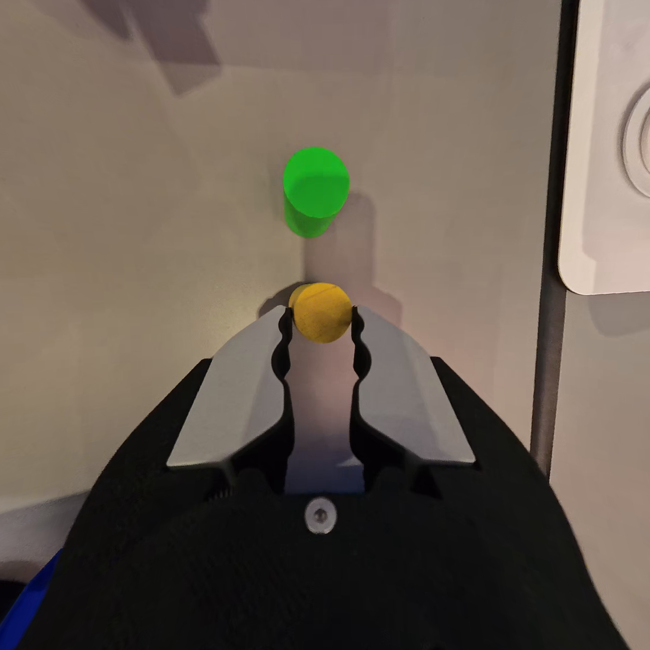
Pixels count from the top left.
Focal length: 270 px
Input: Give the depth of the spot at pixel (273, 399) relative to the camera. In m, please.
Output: 0.079
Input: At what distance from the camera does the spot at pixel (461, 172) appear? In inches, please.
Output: 7.7
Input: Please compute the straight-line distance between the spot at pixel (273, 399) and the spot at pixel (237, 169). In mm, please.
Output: 161
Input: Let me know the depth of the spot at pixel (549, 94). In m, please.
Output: 0.195
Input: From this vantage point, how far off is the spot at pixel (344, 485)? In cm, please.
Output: 22.1
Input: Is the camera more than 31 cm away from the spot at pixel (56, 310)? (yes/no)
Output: No.
